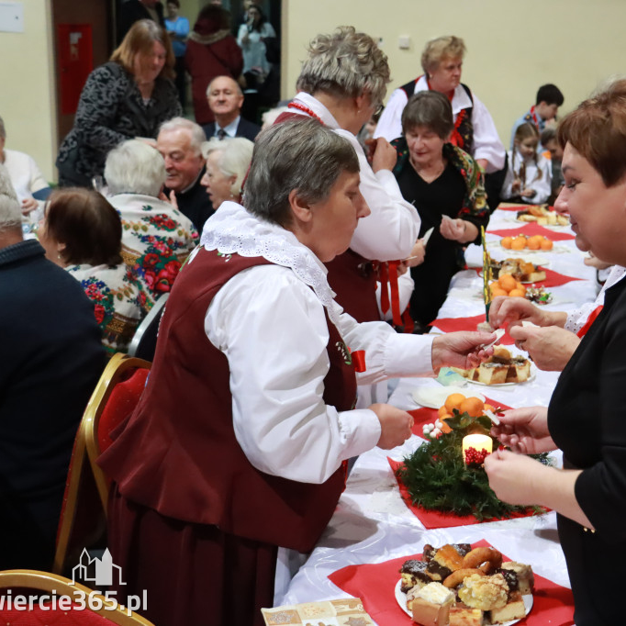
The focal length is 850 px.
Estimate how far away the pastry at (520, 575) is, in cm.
153.7
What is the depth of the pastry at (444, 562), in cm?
155.8
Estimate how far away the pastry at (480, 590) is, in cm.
145.8
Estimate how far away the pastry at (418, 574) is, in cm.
153.2
